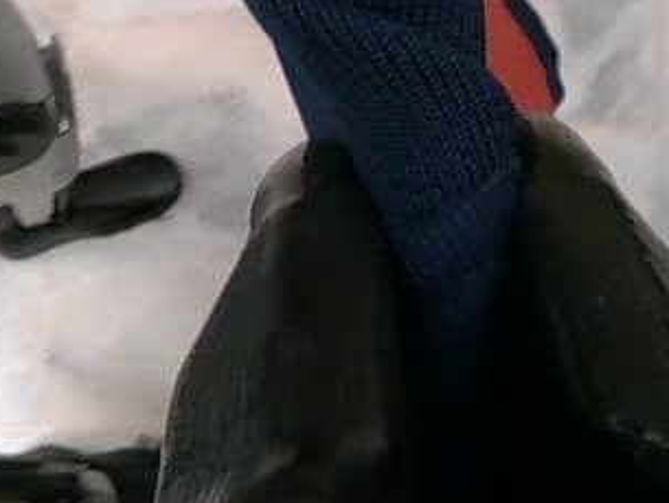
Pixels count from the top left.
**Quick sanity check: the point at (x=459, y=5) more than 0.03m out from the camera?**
Yes.

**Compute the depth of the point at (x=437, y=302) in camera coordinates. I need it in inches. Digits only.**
2.6

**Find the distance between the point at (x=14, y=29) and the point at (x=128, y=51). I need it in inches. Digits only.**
17.1

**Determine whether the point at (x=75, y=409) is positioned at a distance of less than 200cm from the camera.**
Yes.

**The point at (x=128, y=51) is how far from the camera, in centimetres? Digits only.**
88.9

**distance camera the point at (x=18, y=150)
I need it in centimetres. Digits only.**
51.6

